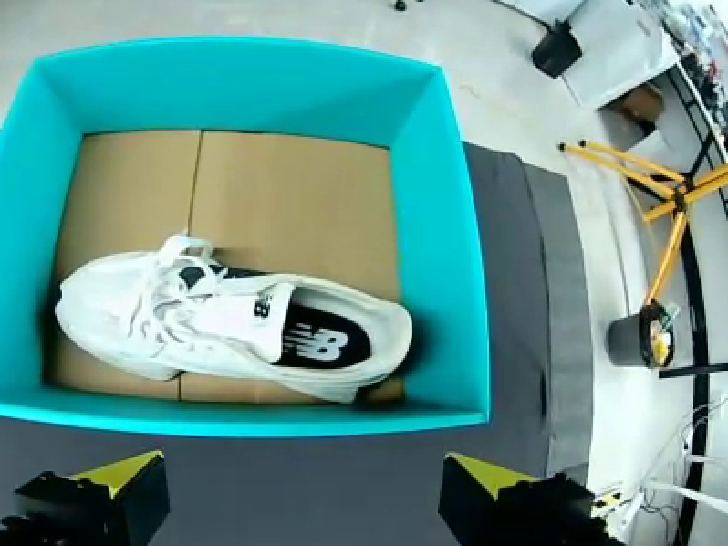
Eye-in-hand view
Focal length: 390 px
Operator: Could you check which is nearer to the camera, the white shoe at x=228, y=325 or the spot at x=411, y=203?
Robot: The white shoe at x=228, y=325.
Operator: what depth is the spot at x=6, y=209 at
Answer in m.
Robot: 0.200 m.
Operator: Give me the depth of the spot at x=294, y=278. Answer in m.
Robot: 0.260 m.
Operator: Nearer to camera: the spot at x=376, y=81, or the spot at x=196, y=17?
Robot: The spot at x=376, y=81.
